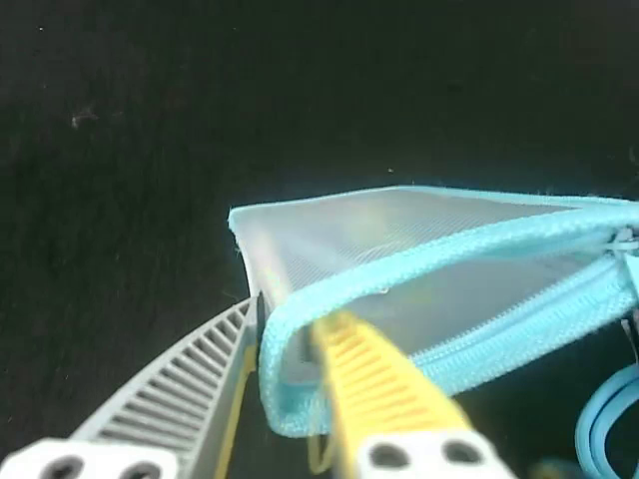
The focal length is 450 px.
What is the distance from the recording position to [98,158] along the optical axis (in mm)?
320

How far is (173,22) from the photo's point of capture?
1.194 feet

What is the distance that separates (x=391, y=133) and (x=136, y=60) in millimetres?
204

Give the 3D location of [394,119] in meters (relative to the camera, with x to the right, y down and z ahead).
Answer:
(0.067, -0.089, 0.354)

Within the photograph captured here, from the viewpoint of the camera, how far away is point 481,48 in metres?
0.382

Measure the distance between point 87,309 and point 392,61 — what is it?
29.3 cm

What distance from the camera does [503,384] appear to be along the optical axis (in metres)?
0.301

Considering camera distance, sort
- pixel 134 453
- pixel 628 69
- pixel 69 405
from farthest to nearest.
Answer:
pixel 628 69, pixel 69 405, pixel 134 453

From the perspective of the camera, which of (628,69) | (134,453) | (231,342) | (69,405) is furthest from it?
(628,69)

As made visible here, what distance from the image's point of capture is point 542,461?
0.287 meters

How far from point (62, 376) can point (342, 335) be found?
0.798 feet

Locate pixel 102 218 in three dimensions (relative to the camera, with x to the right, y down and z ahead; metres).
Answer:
(-0.139, -0.011, 0.307)

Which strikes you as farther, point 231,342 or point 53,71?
point 53,71

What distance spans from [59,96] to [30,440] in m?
0.235

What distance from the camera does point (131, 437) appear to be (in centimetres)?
7.9

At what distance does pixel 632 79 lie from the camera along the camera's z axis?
38.4 cm

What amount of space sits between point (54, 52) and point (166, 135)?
4.62 inches

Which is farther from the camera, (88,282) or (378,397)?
(88,282)

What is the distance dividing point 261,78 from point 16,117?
0.592 ft

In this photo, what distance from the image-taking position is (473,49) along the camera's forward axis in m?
0.381

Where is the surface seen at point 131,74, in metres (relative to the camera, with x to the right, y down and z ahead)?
(-0.135, -0.121, 0.347)

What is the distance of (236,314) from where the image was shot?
0.398 feet

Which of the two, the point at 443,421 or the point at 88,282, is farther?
the point at 88,282
